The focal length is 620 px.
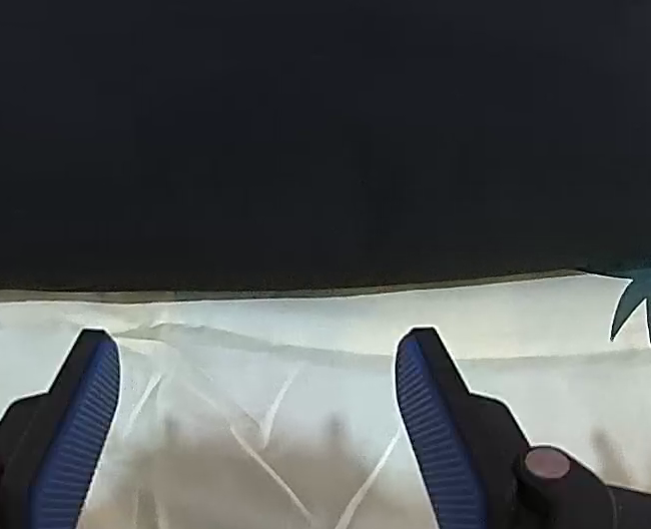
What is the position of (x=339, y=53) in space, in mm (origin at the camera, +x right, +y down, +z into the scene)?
(7, -97, 275)

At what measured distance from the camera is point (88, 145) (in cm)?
23.7

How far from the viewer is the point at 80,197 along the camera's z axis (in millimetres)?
232

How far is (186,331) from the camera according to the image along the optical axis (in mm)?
264

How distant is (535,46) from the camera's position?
29.6 centimetres

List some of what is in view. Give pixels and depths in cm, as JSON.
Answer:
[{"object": "large folded garment", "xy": [323, 84], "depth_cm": 26.7}]

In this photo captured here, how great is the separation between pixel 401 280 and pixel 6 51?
21.1 cm

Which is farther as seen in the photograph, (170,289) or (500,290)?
(500,290)

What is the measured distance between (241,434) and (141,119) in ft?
0.449

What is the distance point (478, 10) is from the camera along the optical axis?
29.9 centimetres

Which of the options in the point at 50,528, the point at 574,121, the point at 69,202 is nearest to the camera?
the point at 50,528

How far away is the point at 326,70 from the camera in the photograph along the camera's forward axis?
270mm

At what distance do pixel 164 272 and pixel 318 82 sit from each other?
108 mm

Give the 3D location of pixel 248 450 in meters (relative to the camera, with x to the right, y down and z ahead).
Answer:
(-0.029, 0.075, 0.239)

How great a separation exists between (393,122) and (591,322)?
0.145 metres

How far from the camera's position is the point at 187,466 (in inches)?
9.11

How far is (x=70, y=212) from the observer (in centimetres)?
23.1

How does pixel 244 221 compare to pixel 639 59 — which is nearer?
pixel 244 221
